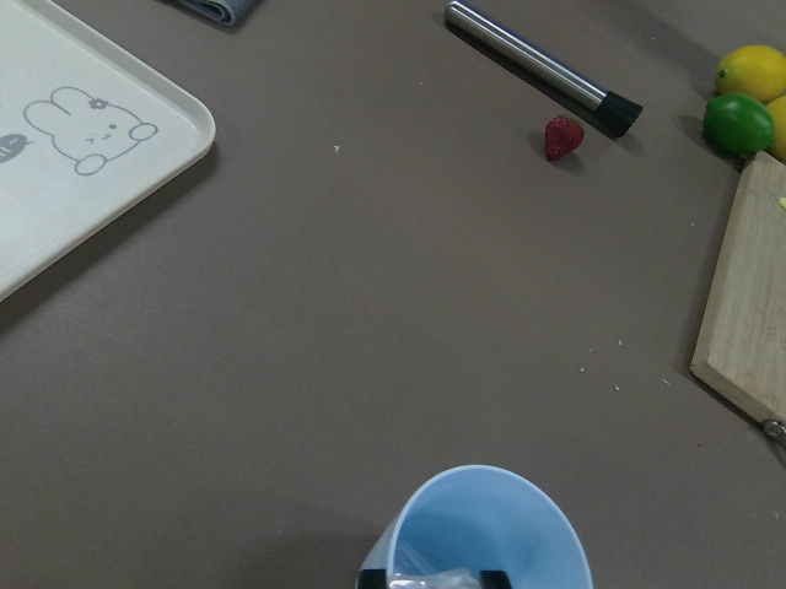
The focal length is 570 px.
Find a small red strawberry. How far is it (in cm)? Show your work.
Pixel: (563, 131)
Edge pixels: (545, 138), (582, 138)
Size in pixels = 582 − 545 = 37 px
True size ≈ 3.0 cm
Distance from the camera = focal length × true size ÷ size in pixels = 570 × 3.0 ÷ 37 = 46.2 cm
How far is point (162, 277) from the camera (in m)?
0.306
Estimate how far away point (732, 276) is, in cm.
44.7
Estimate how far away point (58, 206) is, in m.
0.307
